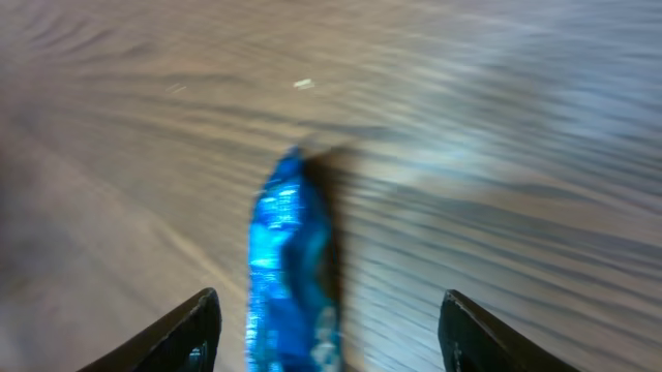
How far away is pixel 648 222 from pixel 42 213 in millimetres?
453

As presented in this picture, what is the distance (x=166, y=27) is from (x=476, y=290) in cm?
24.1

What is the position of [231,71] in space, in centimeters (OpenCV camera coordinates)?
(-5.8, -6.7, 19.9)

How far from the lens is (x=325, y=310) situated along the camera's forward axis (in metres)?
0.173

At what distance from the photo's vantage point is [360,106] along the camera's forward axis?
165 millimetres

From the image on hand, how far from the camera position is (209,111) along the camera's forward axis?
0.693ft

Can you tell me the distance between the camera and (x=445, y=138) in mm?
149

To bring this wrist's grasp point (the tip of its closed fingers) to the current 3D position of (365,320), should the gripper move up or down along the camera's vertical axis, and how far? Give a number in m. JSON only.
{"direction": "down", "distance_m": 0.038}

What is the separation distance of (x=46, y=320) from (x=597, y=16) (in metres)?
0.513

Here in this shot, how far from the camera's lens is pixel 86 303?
31.4cm

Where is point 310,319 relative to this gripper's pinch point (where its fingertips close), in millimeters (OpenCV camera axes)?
(-8, 32, 71)

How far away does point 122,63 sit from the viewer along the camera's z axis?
244 millimetres

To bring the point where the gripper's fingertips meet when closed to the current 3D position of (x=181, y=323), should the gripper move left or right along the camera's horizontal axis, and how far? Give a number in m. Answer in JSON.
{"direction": "left", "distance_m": 0.032}

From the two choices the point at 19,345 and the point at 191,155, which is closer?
the point at 191,155

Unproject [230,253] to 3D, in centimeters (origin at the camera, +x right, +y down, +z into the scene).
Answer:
(-6.4, 4.5, 21.8)

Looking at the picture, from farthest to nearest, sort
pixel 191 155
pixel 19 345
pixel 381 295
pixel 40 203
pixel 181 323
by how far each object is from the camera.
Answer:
pixel 19 345
pixel 40 203
pixel 191 155
pixel 381 295
pixel 181 323

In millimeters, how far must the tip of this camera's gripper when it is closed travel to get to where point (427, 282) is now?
82

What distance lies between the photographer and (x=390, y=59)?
0.510ft

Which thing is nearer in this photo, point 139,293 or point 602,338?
point 602,338

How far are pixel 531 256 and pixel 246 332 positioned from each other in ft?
0.572

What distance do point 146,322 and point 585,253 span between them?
0.982 feet

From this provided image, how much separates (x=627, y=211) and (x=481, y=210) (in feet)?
0.162

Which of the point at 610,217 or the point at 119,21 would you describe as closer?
the point at 610,217

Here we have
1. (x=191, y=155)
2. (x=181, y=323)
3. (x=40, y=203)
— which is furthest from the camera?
(x=40, y=203)

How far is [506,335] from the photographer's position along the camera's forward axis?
6.6 centimetres

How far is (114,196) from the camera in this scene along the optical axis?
27.0 centimetres

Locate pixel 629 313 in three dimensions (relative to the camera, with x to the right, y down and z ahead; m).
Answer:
(0.114, 0.049, 0.126)
